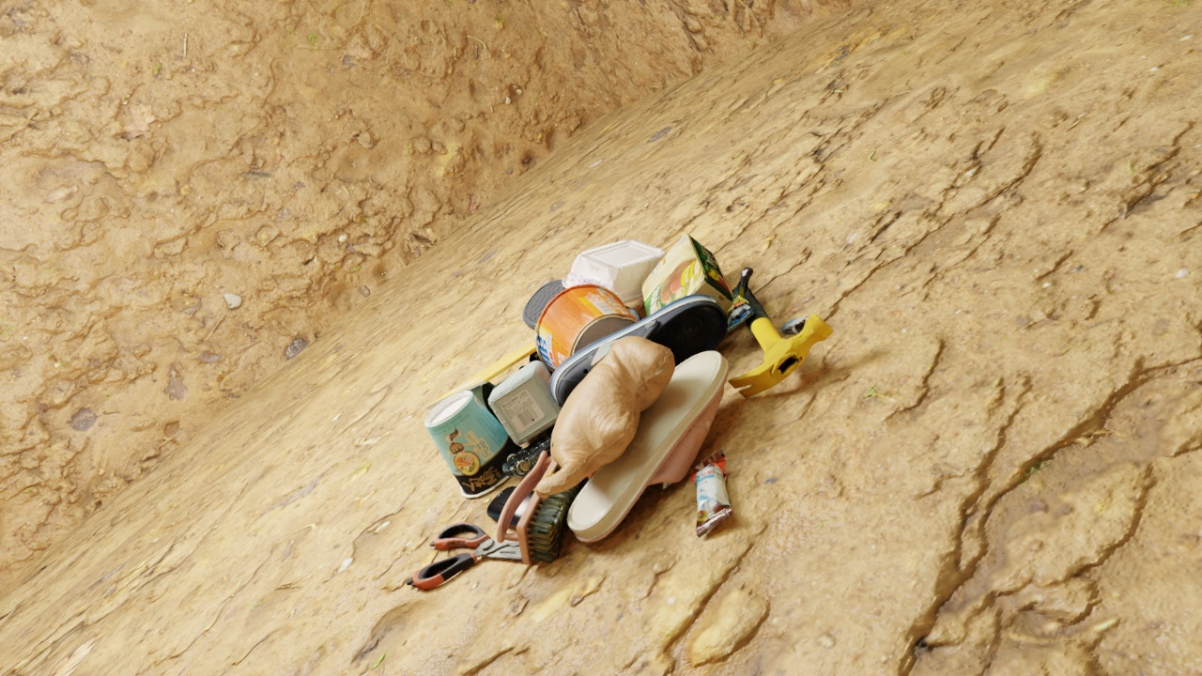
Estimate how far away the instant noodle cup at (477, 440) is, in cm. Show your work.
Edges: (447, 396), (494, 489)
Actual size across the line of sight ~ 14.5 cm
Size in pixels = sqrt((494 - 447)**2 + (489 - 396)**2) = 104 px
Focal length ~ 860 px
Distance = focal length * actual size / size in pixels = 860 * 14.5 / 104 = 119.9 cm
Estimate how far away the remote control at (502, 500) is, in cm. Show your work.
Edges: (513, 486), (495, 521)
Actual size across the line of sight ~ 4.9 cm
Size in pixels = sqrt((513 - 495)**2 + (521 - 486)**2) = 39 px
Distance = focal length * actual size / size in pixels = 860 * 4.9 / 39 = 108.1 cm
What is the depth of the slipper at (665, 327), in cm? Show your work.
Edges: (550, 384), (726, 314)
Actual size across the line of sight ~ 24.7 cm
Size in pixels = sqrt((726 - 550)**2 + (384 - 314)**2) = 189 px
Distance = focal length * actual size / size in pixels = 860 * 24.7 / 189 = 112.4 cm
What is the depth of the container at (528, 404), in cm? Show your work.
Edges: (493, 412), (550, 373)
Actual size across the line of sight ~ 9.6 cm
Size in pixels = sqrt((550 - 493)**2 + (412 - 373)**2) = 69 px
Distance = focal length * actual size / size in pixels = 860 * 9.6 / 69 = 119.7 cm
